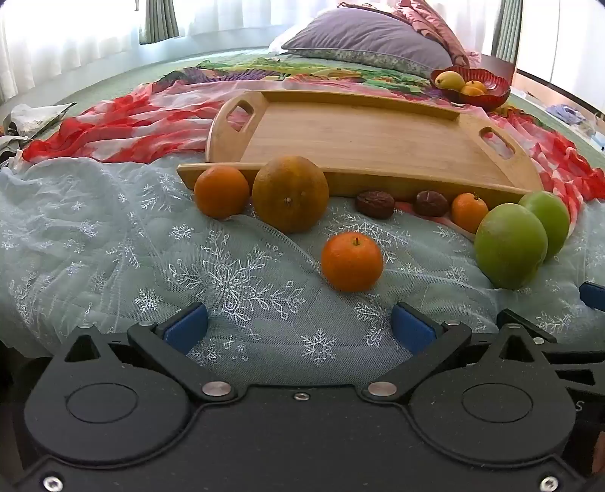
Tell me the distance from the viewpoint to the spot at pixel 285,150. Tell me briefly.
Somewhere near 270 mm.
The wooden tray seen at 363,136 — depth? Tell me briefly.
Looks like 302 mm.
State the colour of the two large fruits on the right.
Green
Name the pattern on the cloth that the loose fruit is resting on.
Snowflakes
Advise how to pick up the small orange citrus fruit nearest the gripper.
Grip its sides gently, without squeezing
